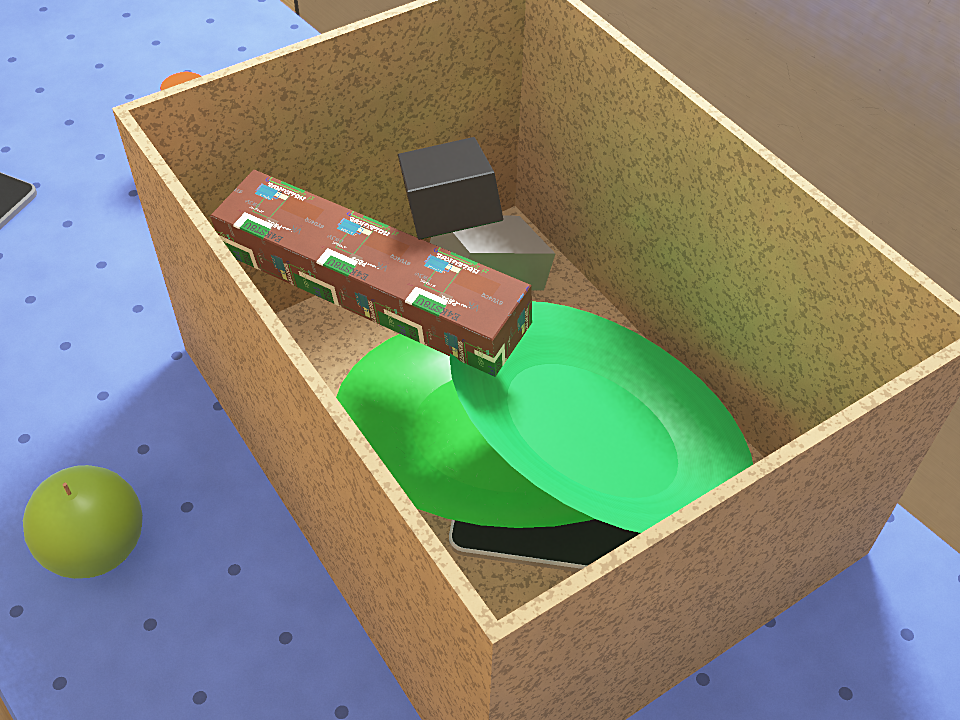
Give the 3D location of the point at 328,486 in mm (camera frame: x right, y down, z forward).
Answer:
(-80, 67, 574)

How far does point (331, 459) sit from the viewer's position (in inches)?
21.23

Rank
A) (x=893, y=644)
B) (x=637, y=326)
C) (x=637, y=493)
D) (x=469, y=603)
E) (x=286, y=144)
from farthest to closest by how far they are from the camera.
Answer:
(x=637, y=326)
(x=286, y=144)
(x=893, y=644)
(x=637, y=493)
(x=469, y=603)

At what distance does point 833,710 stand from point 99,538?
0.446 metres

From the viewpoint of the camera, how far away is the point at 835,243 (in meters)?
0.599

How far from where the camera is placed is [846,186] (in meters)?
0.993

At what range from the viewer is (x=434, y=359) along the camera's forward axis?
31.09 inches

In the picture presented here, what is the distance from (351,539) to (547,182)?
1.218ft

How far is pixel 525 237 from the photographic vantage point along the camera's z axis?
2.712 feet

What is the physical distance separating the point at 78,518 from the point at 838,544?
0.450m

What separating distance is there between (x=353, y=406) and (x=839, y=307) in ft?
1.033

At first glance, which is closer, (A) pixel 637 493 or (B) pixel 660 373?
(A) pixel 637 493

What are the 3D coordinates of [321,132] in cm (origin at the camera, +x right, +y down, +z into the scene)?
(-10.7, -15.3, 73.5)

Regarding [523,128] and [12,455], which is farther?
[523,128]

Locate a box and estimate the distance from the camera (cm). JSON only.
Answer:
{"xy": [450, 188], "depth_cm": 62.8}

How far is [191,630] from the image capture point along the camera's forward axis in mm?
668

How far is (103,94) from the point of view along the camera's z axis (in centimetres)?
100.1

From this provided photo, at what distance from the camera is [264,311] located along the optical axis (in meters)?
0.540
